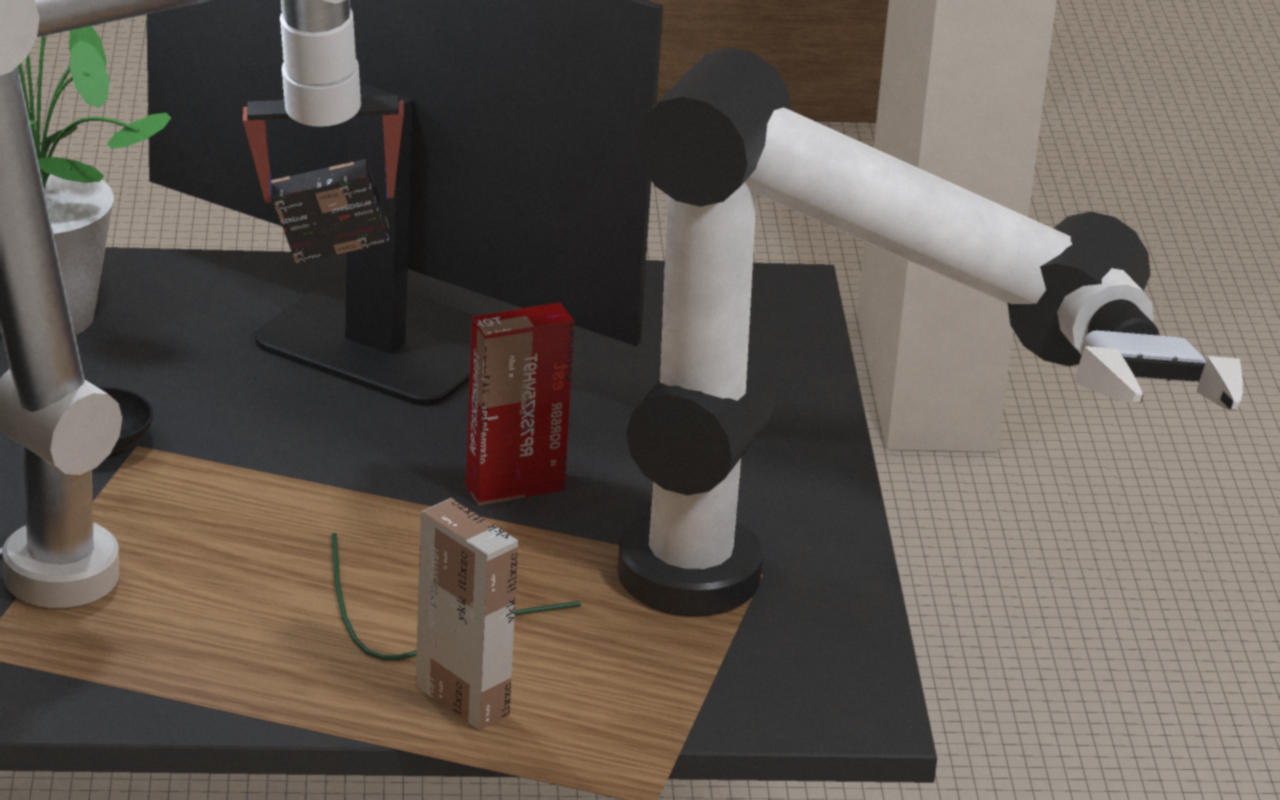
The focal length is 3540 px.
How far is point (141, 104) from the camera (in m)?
5.459
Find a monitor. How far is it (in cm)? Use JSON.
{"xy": [472, 172], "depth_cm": 337.0}
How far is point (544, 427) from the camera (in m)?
3.264
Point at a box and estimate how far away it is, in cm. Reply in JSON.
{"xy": [519, 403], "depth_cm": 323.9}
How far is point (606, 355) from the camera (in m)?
3.530
